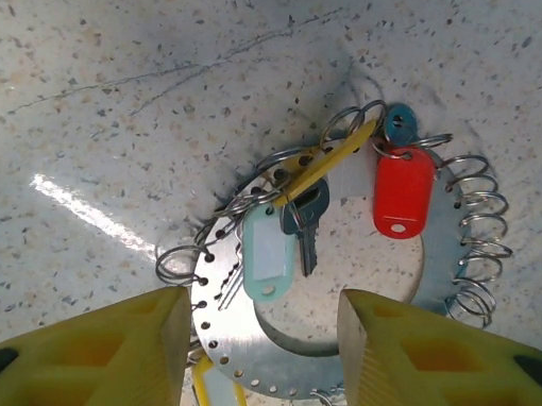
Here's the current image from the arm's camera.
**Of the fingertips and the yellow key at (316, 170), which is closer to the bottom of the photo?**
The fingertips.

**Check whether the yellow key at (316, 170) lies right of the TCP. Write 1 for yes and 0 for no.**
1

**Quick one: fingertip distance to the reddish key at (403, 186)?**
10.0 centimetres.

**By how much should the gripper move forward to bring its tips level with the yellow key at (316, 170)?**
6.9 centimetres.

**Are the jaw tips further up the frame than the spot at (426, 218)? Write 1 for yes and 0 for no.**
0.

